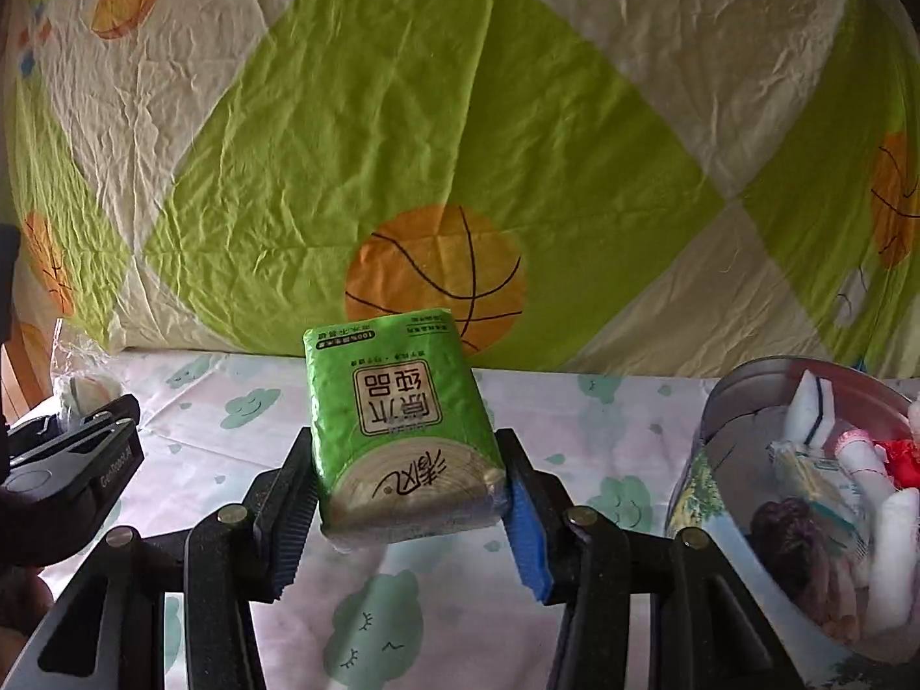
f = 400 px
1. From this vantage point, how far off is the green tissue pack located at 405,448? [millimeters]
97
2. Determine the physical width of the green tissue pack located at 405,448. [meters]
0.047
